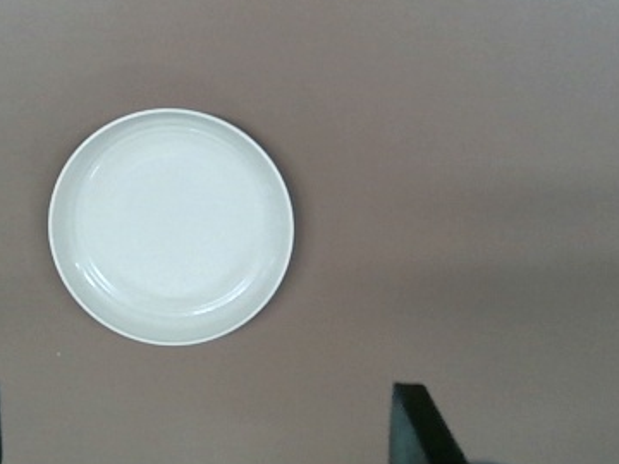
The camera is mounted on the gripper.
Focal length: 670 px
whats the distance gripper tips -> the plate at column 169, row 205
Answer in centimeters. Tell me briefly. Approximately 39.4 centimeters.
